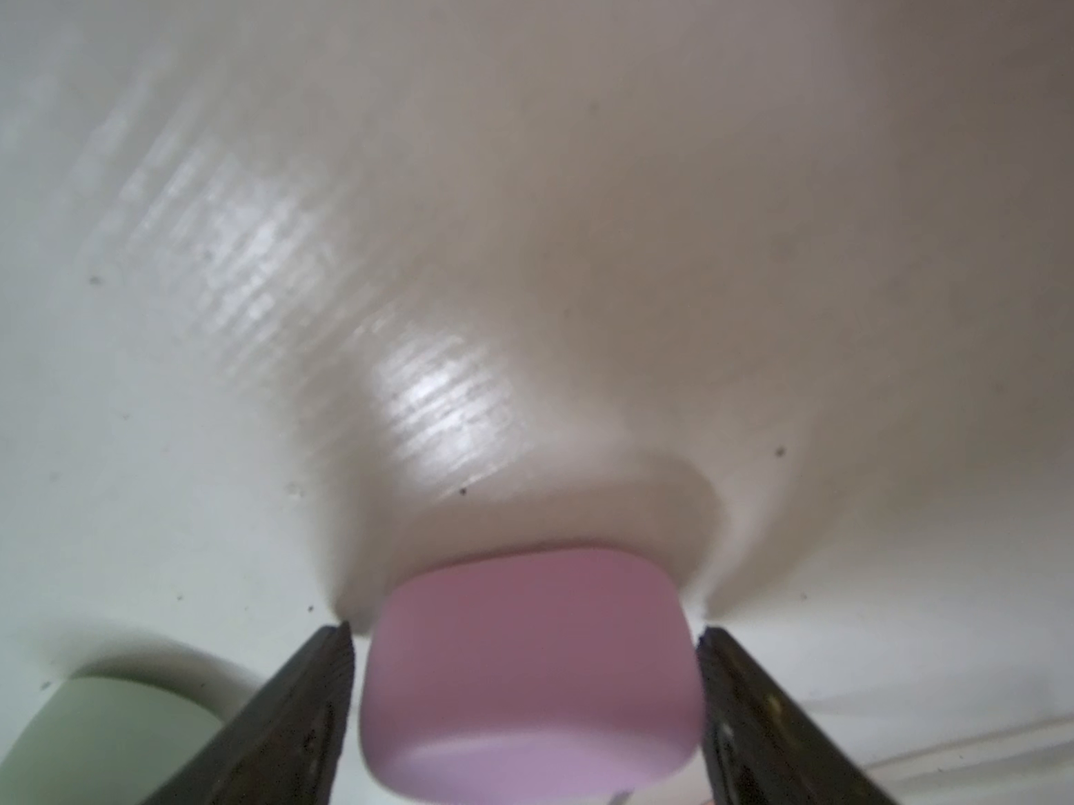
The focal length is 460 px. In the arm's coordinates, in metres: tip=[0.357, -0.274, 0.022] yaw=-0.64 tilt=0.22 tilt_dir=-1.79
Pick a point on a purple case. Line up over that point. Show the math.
Purple case: pixel (528, 679)
Where the gripper would land: (519, 616)
Gap right in the image ≈ -0.001 m
Gap up in the image ≈ 0.026 m (as if seen from straight overhead; perspective puts the point's pixel below the landing spot)
Image right, in the arm's axes = (cos(yaw), sin(yaw)) = (cos(-0.64), sin(-0.64)) = (0.802, -0.597)
Image up, in the arm's axes = (-sin(yaw), cos(yaw)) = (0.597, 0.802)
Move = gap right · image right + gap up · image up = -0.001 · (0.802, -0.597) + 0.026 · (0.597, 0.802) = (0.015, 0.021) m
New position = tip + move = (0.357, -0.274) + (0.015, 0.021) = (0.372, -0.253) m
Distance to move = √(0.015² + 0.021²) = 0.026 m
Lined up before the move (within 0.02 m)? 0.026 ≥ 0.02, so no
